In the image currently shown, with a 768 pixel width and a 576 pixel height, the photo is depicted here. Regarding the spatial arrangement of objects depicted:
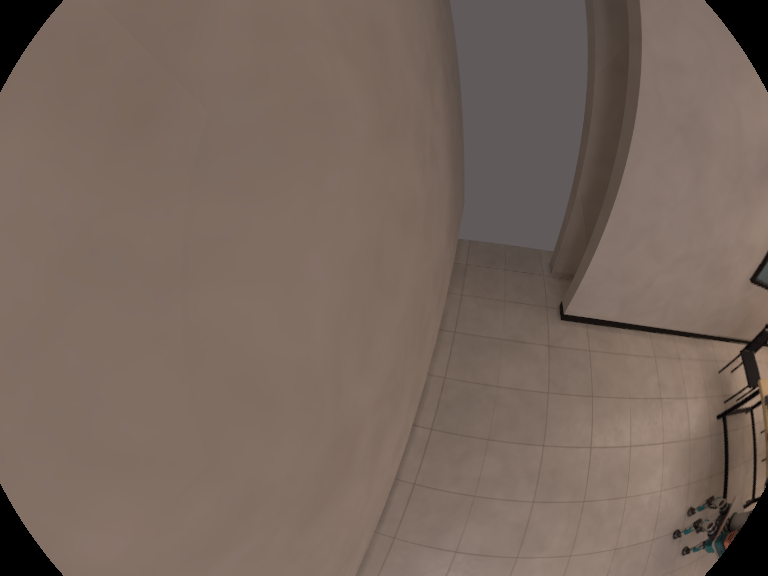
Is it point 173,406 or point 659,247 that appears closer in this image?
point 173,406

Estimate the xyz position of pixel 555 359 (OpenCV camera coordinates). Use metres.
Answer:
(1.507, 0.628, 1.879)

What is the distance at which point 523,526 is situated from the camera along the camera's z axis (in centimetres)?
107.0

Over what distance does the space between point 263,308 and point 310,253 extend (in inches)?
4.93

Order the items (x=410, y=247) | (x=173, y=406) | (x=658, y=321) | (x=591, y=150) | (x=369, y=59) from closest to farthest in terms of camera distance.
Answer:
(x=173, y=406), (x=369, y=59), (x=410, y=247), (x=591, y=150), (x=658, y=321)

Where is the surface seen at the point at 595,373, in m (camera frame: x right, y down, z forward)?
(1.876, 0.758, 1.679)

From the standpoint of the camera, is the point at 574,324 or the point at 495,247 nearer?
the point at 574,324

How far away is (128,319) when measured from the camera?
0.146 m

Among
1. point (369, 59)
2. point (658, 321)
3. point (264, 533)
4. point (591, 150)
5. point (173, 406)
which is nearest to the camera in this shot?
point (173, 406)

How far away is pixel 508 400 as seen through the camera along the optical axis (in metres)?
1.761

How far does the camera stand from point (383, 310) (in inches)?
30.68

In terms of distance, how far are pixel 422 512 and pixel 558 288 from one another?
2466 mm

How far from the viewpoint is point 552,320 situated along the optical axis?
213.5cm

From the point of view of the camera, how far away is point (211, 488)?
217 millimetres

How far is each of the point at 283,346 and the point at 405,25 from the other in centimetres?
108.6

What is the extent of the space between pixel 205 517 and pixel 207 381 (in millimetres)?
217

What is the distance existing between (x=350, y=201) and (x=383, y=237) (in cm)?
21.3

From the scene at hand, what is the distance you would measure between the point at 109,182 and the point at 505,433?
2.207m

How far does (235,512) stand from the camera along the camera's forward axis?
0.247 meters

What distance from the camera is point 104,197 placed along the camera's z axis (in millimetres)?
109

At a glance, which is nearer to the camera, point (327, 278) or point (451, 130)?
point (327, 278)

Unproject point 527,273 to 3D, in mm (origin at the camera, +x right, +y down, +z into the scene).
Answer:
(1587, -160, 2571)

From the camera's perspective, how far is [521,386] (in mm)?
1809
